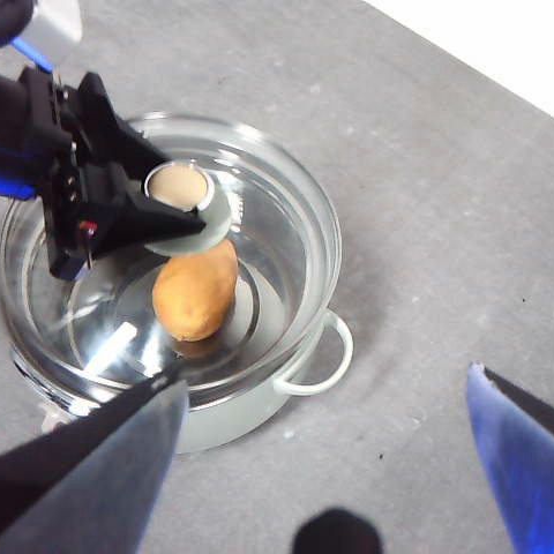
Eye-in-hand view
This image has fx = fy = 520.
Q1. If the lid near (279, 219) and the orange-brown potato near (194, 287) were packed into a tray keeping their left-to-right order from the photo, which end would the lid near (279, 219) go in, left or right?
A1. right

Q2. After a vertical cut through the gripper's center, which piece, right or left, should I keep to hold on to the lid near (279, 219)?
A2. left

